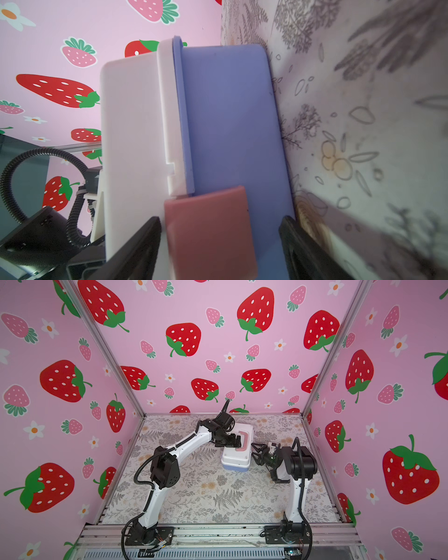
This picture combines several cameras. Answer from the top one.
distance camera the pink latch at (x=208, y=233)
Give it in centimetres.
8.9 centimeters.
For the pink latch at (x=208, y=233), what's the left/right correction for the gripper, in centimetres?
Left: 0.7 centimeters.
